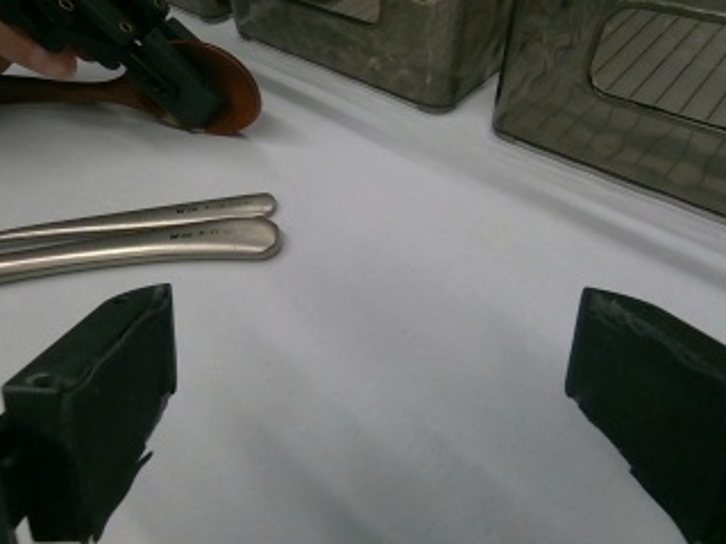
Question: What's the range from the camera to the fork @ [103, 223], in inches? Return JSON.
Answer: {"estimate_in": 7.2}

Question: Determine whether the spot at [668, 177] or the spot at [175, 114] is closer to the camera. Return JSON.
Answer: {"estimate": "spot at [668, 177]"}

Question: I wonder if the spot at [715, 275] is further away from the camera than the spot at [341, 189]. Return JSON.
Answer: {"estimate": false}

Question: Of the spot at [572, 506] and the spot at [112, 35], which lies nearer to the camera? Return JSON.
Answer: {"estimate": "spot at [572, 506]"}

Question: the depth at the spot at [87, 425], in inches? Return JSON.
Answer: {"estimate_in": 2.3}

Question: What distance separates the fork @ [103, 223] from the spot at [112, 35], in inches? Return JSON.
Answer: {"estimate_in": 3.0}

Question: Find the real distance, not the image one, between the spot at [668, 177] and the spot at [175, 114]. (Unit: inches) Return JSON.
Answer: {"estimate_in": 7.8}

